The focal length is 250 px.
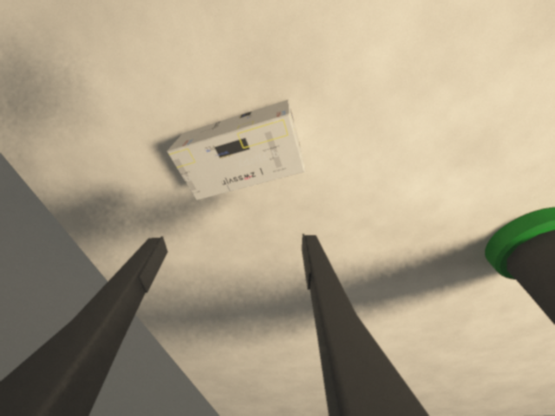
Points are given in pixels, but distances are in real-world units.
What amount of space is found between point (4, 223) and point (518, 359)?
176.3 cm

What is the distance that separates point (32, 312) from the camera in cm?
154.2

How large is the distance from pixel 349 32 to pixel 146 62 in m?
0.140

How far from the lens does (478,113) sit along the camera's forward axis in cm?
19.4

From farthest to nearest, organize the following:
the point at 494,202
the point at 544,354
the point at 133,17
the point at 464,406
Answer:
the point at 464,406, the point at 544,354, the point at 494,202, the point at 133,17

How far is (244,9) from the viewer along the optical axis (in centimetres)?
15.9

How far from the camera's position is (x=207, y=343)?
417 millimetres

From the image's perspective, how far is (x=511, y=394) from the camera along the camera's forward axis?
531mm

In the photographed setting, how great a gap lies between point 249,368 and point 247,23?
52.2 centimetres

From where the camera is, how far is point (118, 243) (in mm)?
282

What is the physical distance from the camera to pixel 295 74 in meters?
0.180

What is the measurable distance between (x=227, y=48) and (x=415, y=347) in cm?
48.9

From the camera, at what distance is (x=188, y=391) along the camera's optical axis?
2279 mm

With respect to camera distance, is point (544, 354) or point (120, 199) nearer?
point (120, 199)

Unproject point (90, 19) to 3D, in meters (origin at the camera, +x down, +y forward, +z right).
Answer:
(-0.121, 0.163, -0.120)

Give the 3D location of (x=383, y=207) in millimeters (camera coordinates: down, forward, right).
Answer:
(0, 248, 104)

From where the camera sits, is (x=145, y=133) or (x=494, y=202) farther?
(x=494, y=202)
